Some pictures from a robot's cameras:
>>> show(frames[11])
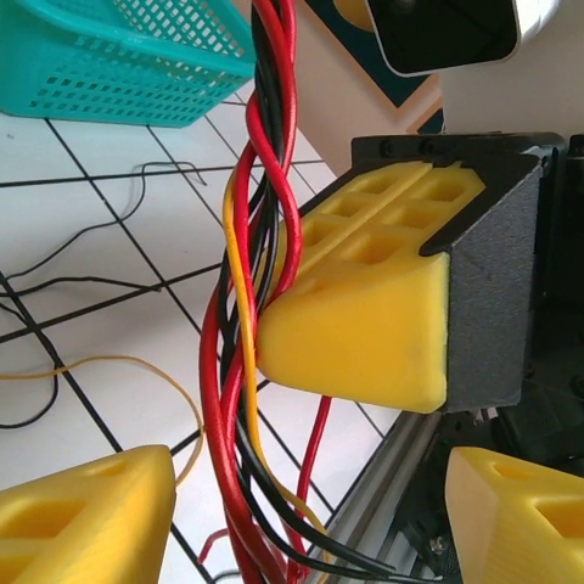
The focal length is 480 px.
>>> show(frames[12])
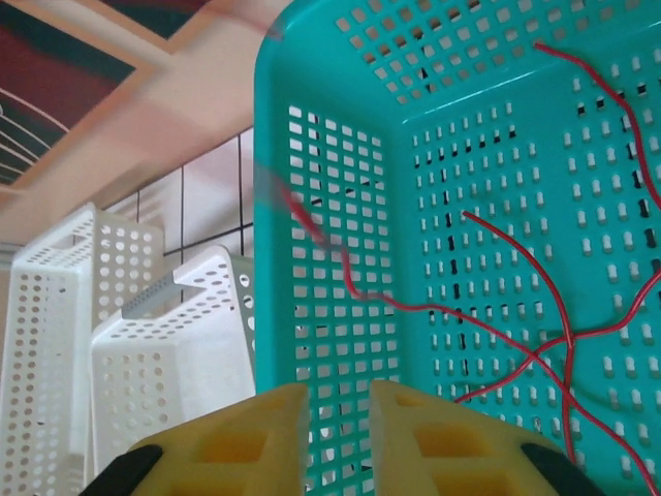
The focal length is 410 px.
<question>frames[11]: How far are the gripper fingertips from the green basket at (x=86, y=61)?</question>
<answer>12.8 inches.</answer>
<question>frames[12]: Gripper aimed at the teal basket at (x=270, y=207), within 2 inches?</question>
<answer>Yep.</answer>
